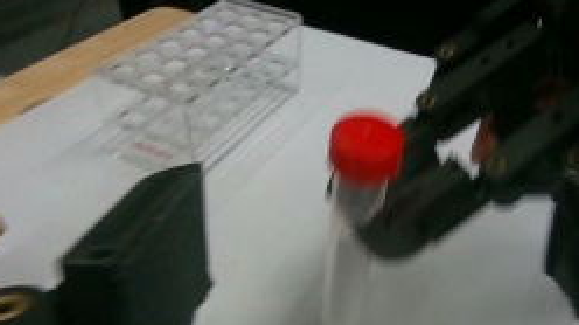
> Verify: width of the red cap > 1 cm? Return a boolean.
True
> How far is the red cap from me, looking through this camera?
Estimated at 14.9 cm.
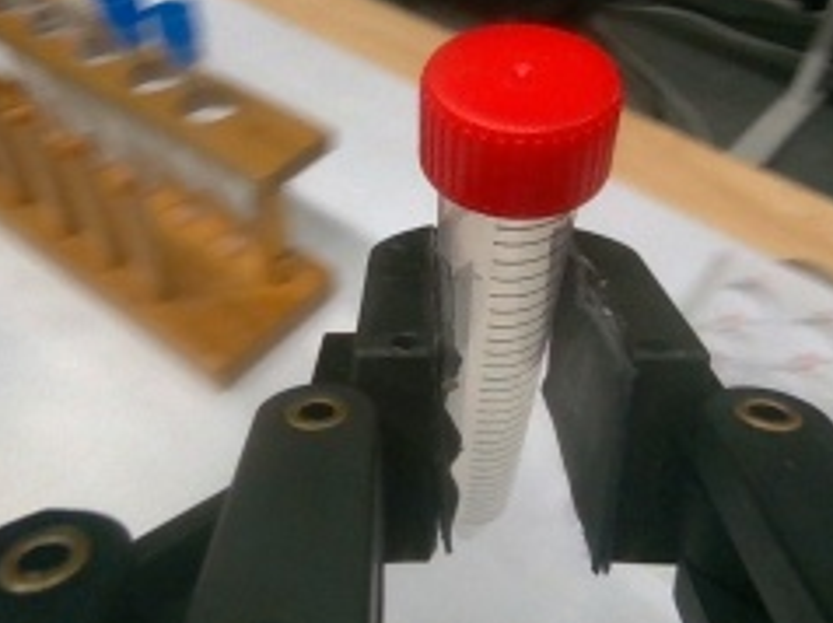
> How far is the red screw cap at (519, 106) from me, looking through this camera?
Estimated at 6.5 cm.
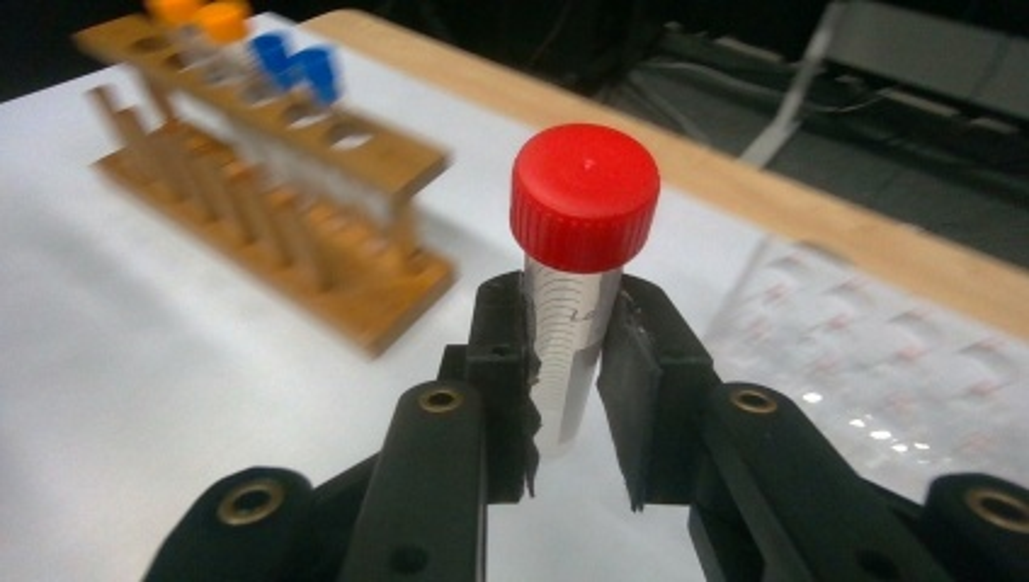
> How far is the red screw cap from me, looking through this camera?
Estimated at 6.5 cm.
